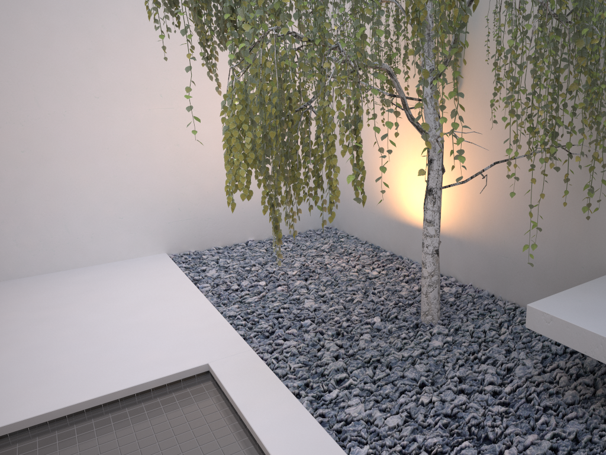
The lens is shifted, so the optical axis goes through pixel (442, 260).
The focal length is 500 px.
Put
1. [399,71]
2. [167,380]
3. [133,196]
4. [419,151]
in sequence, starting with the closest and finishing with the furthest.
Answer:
1. [167,380]
2. [399,71]
3. [419,151]
4. [133,196]

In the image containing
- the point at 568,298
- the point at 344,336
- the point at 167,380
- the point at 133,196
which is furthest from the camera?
the point at 133,196

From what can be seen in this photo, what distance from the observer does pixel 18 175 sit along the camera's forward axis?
11.1 ft

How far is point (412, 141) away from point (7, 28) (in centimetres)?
267

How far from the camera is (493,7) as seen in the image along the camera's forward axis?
9.09ft

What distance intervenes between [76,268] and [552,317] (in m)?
3.63

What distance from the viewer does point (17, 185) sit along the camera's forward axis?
11.1 ft

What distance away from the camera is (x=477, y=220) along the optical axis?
3.21 metres

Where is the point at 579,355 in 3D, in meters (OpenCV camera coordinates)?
(0.69, 0.47, 2.48)

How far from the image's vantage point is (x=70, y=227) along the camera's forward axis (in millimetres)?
3633

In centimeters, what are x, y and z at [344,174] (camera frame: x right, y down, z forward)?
(-91, -79, 452)

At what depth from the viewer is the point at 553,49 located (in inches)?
68.6

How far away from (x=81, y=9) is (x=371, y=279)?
270 cm

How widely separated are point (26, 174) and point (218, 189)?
4.08ft

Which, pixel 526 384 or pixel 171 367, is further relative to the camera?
pixel 171 367

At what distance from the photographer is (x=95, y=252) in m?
3.77

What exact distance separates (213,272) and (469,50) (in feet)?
7.73

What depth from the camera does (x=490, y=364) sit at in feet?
7.93

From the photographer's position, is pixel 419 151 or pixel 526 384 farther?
pixel 419 151

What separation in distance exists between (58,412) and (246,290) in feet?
4.61

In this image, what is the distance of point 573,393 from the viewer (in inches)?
84.0

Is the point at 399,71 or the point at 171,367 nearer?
the point at 171,367

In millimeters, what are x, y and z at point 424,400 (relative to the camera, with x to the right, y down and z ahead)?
(-67, 588, 2107)
